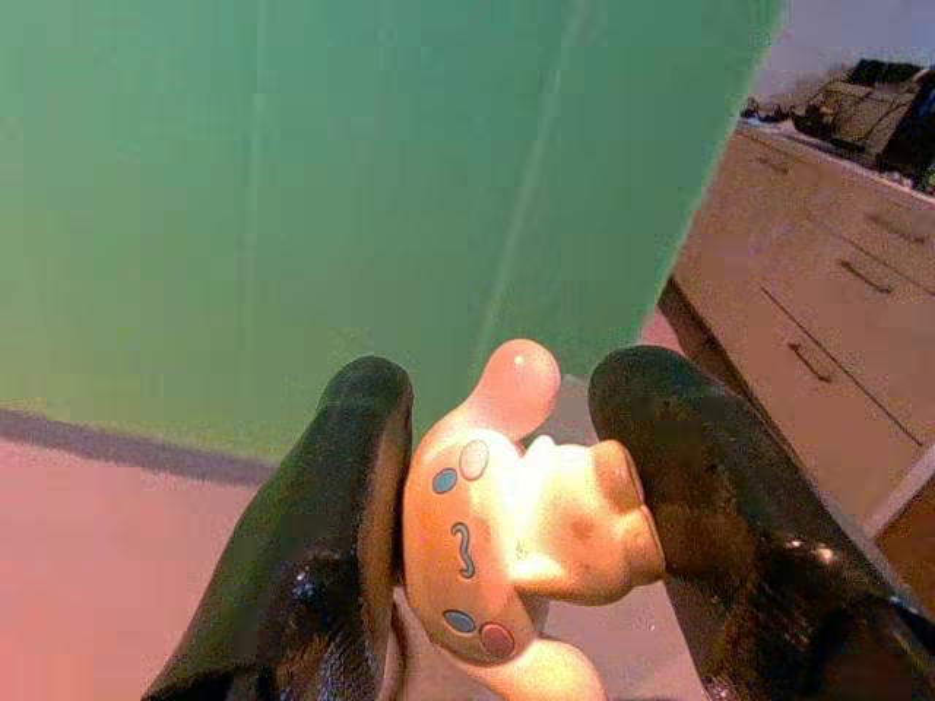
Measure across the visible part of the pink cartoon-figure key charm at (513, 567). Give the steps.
Actual span ≈ 3.6 cm
Edge pixels: (443, 652), (617, 443)
Span in pixels = √((617 − 443)² + (652 − 443)²) = 272 px
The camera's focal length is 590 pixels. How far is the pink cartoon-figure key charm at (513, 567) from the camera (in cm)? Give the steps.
Depth = focal length × actual span ÷ span in pixels = 590 × 3.6 ÷ 272 = 7.8 cm
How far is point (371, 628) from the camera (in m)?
0.063
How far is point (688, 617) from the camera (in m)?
0.070
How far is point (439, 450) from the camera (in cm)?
8.2
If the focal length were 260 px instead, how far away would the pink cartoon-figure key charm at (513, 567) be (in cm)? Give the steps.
Depth = focal length × actual span ÷ span in pixels = 260 × 3.6 ÷ 272 = 3.4 cm
